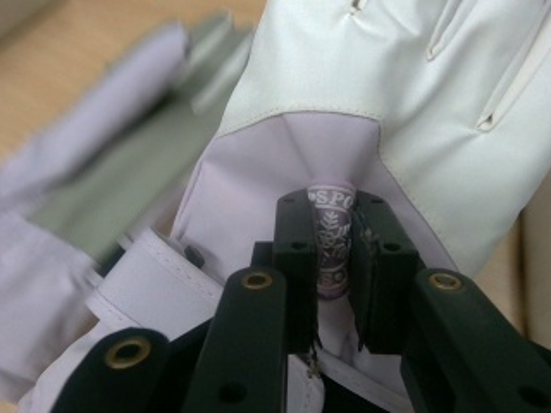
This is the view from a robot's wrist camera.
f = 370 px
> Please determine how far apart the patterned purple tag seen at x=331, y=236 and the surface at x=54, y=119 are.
25.1 centimeters
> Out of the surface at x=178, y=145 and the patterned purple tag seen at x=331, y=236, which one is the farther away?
the surface at x=178, y=145
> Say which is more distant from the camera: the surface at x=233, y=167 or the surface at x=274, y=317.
the surface at x=233, y=167
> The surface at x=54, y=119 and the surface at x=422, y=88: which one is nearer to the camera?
the surface at x=422, y=88
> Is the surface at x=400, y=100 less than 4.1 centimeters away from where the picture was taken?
nope
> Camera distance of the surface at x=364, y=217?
9.1 centimeters
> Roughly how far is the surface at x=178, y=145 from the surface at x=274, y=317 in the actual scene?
16.2 centimeters
